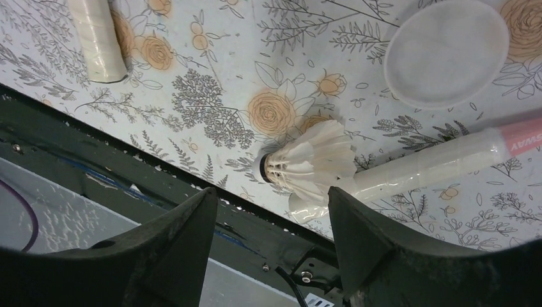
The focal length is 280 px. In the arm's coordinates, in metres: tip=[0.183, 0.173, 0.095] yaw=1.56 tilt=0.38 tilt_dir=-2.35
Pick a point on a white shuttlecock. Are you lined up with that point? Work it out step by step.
White shuttlecock: at (307, 163)
Going straight down, the gripper lands at: (305, 115)
Gap right in the picture: about 0.008 m
Gap up in the picture: about -0.027 m
Picture right, in the arm's axes = (cos(yaw), sin(yaw)) = (cos(1.56), sin(1.56)) = (0.011, 1.000)
Picture up, in the arm's axes = (-sin(yaw), cos(yaw)) = (-1.000, 0.011)
Move = gap right * picture right + gap up * picture up = 0.008 * (0.011, 1.000) + (-0.027) * (-1.000, 0.011) = (0.027, 0.008) m
Goal = tip + move = (0.183, 0.173) + (0.027, 0.008) = (0.210, 0.181) m
Distance to move = sqrt(0.027^2 + 0.008^2) = 0.028 m
Lined up (within 0.02 m)? 0.028 >= 0.02, so no
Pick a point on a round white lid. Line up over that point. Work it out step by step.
Round white lid: at (446, 52)
Going straight down, the gripper lands at: (305, 115)
Gap right in the picture: about 0.086 m
Gap up in the picture: about 0.055 m
Picture right, in the arm's axes = (cos(yaw), sin(yaw)) = (cos(1.56), sin(1.56)) = (0.011, 1.000)
Picture up, in the arm's axes = (-sin(yaw), cos(yaw)) = (-1.000, 0.011)
Move = gap right * picture right + gap up * picture up = 0.086 * (0.011, 1.000) + 0.055 * (-1.000, 0.011) = (-0.054, 0.087) m
Goal = tip + move = (0.183, 0.173) + (-0.054, 0.087) = (0.129, 0.260) m
Distance to move = sqrt((-0.054)^2 + 0.087^2) = 0.102 m
Lined up before the move (within 0.02 m)? 0.102 >= 0.02, so no
